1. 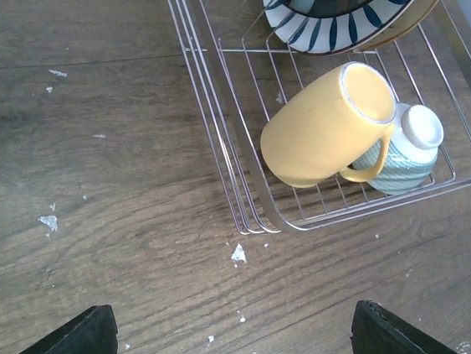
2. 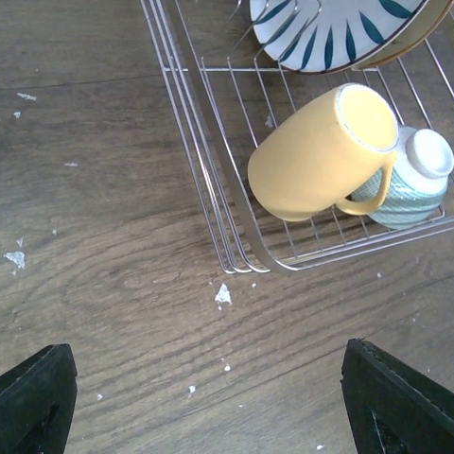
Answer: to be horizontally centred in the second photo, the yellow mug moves left.
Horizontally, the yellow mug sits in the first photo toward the right.
